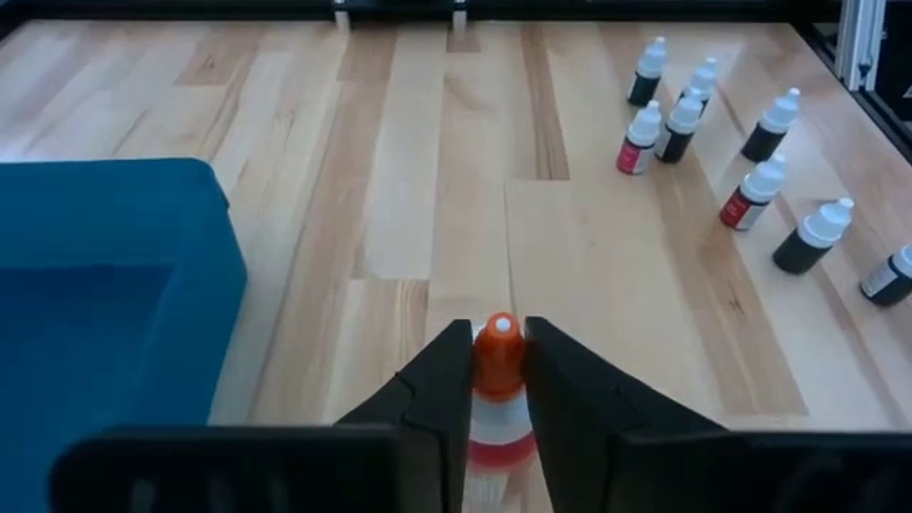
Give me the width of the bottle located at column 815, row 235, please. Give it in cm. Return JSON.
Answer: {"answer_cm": 1.9}
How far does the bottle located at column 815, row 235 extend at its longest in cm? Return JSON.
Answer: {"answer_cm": 4.8}
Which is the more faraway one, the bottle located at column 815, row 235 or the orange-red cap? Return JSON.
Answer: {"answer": "bottle"}
